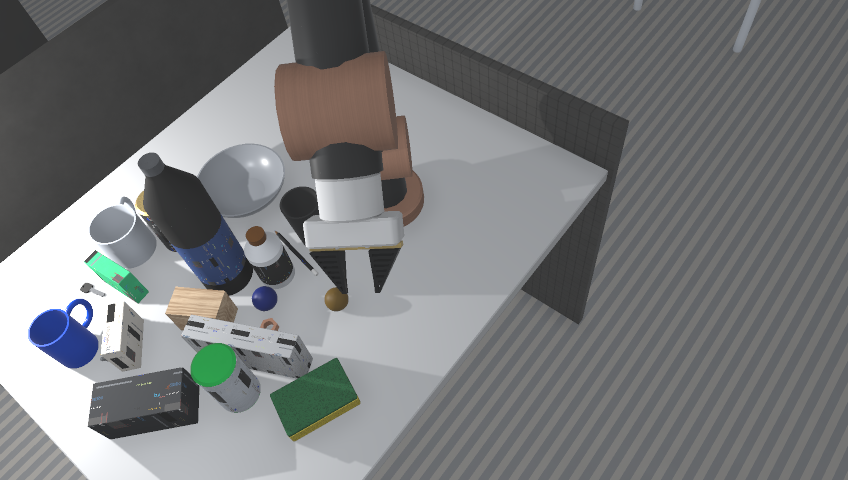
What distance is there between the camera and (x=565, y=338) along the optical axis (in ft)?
5.577

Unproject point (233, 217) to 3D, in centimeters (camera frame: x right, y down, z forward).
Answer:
(-34.0, -4.0, 116.8)

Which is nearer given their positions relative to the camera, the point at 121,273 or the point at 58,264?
the point at 121,273

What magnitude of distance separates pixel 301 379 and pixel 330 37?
54.6 cm

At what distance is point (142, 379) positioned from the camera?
3.221ft

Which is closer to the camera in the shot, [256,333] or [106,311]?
[256,333]

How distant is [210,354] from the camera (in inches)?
36.71

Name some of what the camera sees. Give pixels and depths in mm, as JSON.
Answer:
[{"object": "bottle", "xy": [268, 258], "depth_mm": 1049}, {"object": "block", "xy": [200, 305], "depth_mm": 1046}]

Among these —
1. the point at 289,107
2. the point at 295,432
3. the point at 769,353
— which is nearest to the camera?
the point at 289,107

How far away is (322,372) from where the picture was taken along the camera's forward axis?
3.273 ft

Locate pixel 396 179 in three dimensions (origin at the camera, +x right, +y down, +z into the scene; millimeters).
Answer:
(-46, -102, 1102)

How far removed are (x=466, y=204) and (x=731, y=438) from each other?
0.898 metres

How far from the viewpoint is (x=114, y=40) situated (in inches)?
50.03

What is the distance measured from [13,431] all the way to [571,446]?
4.702 ft

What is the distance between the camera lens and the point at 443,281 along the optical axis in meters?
1.099

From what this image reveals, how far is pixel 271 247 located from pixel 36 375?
0.449 m

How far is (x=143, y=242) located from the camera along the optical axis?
1157mm

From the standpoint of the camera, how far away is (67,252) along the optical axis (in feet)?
3.972
